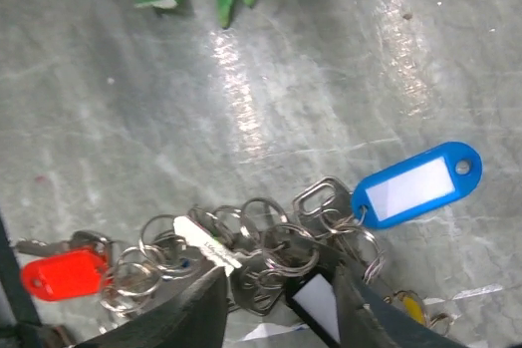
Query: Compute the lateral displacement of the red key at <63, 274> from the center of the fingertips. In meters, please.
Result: left 0.103 meters
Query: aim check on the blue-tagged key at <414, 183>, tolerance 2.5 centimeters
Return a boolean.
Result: false
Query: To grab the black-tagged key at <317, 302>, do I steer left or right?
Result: right
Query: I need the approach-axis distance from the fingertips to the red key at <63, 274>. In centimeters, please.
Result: about 1.8 centimeters
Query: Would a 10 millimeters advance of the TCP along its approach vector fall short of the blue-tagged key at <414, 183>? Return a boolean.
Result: true
